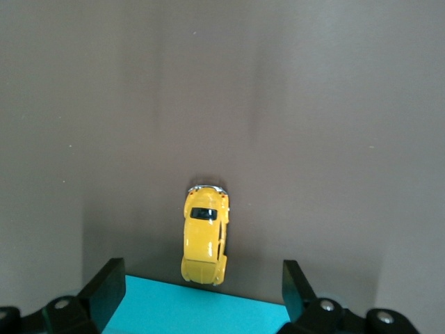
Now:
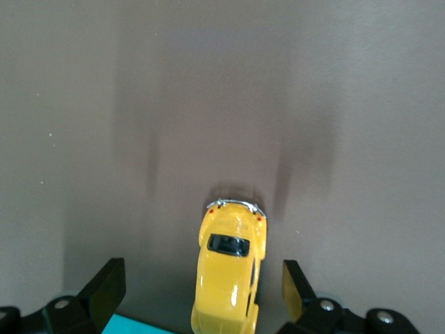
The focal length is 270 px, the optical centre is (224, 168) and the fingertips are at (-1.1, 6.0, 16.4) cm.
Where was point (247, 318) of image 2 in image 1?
[218, 262]
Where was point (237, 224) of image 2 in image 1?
[209, 200]
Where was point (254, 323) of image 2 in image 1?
[223, 269]
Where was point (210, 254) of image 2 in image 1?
[192, 221]
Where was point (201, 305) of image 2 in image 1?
[188, 255]
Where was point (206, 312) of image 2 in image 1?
[191, 258]
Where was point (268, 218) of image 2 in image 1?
[229, 196]
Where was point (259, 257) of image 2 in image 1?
[224, 221]
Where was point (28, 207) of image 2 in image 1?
[53, 201]
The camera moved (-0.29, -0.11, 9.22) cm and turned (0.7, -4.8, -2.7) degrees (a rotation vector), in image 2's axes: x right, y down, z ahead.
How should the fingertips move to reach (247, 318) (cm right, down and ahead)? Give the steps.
In image 1: (218, 262)
Lens distortion: small
With the camera's turn undone = (218, 262) rotated by (-0.7, 4.8, 2.7) degrees = (236, 266)
Disparity in y = 266 - 318 = -52 px
Pixels from centre = 266 - 168 = 98 px
Depth = (focal length * move down - pixels from centre * move ahead) / disparity = (270 * (-0.11) - 98 * 9.22) / (-52) = (-29.7 - 903.56) / (-52) = -933.26 / (-52) = 17.9 cm
Right of the camera = (x - centre x) * depth / focal length = (247 - 224) * 17.9 / 270 = 1.5 cm
Down from the camera = (y - centre y) * depth / focal length = (318 - 168) * 17.9 / 270 = 9.9 cm
Offset = (right, down, depth) - fingertips = (1.5, 9.9, 17.9) - (-1.1, 6.0, 16.4) = (2.6, 3.9, 1.5) cm
Between the fingers? no
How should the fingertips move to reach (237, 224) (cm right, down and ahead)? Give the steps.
In image 1: (209, 200)
Lens distortion: small
With the camera's turn undone = (209, 200) rotated by (-0.7, 4.8, 2.7) degrees = (230, 203)
Disparity in y = 203 - 224 = -21 px
Pixels from centre = 203 - 168 = 35 px
Depth = (focal length * move down - pixels from centre * move ahead) / disparity = (270 * (-0.11) - 35 * 9.22) / (-21) = (-29.7 - 322.7) / (-21) = -352.4 / (-21) = 16.8 cm
Right of the camera = (x - centre x) * depth / focal length = (237 - 224) * 16.8 / 270 = 0.8 cm
Down from the camera = (y - centre y) * depth / focal length = (224 - 168) * 16.8 / 270 = 3.5 cm
Offset = (right, down, depth) - fingertips = (0.8, 3.5, 16.8) - (-1.1, 6.0, 16.4) = (1.9, -2.5, 0.4) cm
Between the fingers? no
